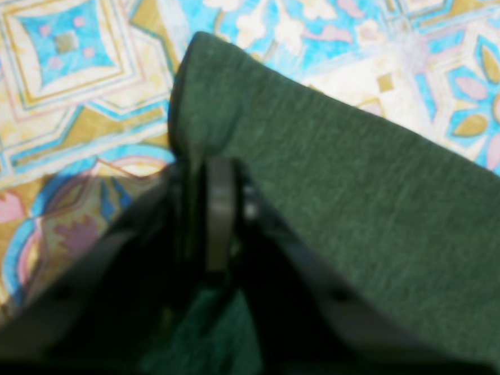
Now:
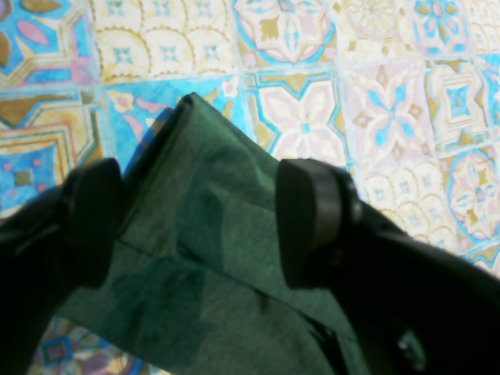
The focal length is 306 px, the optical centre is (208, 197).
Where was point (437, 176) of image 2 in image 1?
out of view
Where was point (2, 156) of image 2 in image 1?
moved
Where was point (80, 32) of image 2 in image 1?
out of view
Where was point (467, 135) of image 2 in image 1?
out of view
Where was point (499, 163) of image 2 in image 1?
out of view
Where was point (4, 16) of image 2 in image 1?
out of view
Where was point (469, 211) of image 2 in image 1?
out of view
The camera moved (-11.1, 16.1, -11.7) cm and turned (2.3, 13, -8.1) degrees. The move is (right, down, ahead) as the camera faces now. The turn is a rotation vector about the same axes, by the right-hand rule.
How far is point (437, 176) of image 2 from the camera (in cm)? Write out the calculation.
Same point in image 1: out of view, so can't triangulate
Estimated depth ≈ 26.7 cm
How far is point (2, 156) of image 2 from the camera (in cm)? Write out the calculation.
Same point in image 1: it moved, so can't triangulate
Estimated depth ≈ 15.3 cm
